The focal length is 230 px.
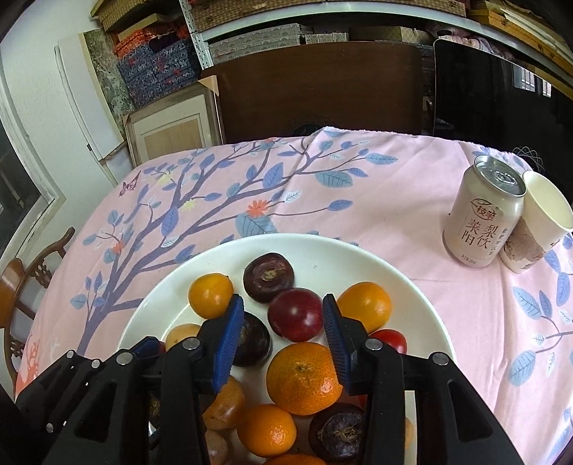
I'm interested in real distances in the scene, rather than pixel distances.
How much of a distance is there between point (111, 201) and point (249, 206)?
360mm

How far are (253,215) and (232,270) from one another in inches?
3.45

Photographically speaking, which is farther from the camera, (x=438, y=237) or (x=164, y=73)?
(x=164, y=73)

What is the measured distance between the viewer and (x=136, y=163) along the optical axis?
1.098 meters

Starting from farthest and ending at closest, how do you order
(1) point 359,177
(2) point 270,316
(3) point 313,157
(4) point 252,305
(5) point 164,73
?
(5) point 164,73, (3) point 313,157, (1) point 359,177, (4) point 252,305, (2) point 270,316

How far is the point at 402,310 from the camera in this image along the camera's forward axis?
0.139 meters

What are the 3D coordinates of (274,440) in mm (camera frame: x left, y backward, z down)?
(6, -89, 113)

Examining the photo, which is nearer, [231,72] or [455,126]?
[455,126]

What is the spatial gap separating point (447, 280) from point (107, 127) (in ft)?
5.022

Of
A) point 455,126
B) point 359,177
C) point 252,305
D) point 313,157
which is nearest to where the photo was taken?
point 252,305

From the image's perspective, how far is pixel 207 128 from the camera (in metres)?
0.907

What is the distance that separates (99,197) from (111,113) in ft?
1.632

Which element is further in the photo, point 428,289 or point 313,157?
point 313,157

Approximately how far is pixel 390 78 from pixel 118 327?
38.84 inches

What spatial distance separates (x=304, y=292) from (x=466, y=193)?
15.3cm

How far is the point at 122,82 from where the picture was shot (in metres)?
0.904

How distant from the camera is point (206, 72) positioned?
79.2 cm

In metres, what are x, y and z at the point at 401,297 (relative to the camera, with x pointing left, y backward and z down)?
(-0.080, -0.142, 0.044)

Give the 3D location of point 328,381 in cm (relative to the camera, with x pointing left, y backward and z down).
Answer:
(-2.3, -10.4, 8.0)

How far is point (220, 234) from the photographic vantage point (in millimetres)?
255

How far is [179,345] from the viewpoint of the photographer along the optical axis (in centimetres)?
7.2

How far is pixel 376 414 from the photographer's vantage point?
0.042 m

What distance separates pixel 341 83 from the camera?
0.719 metres
